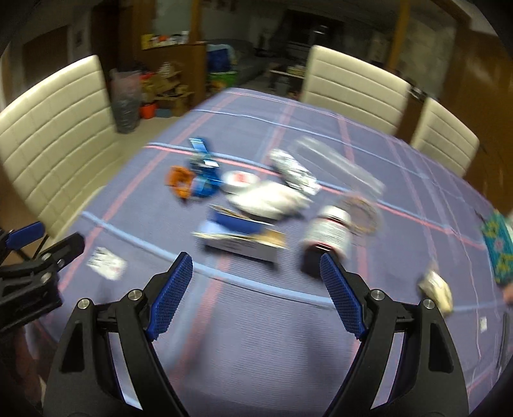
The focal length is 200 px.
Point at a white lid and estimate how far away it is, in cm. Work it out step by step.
Location: (236, 181)
Edges: (222, 182), (258, 182)
Span in the image = 258 - 222 = 36 px
Physical span: about 4.3 cm
Distance from the camera = focal length * physical span / span in the image = 200 * 4.3 / 36 = 23.9 cm
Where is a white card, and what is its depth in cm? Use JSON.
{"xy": [109, 265], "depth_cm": 15.8}
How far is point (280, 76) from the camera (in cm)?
272.0
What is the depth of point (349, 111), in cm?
61.7
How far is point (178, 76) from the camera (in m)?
1.82
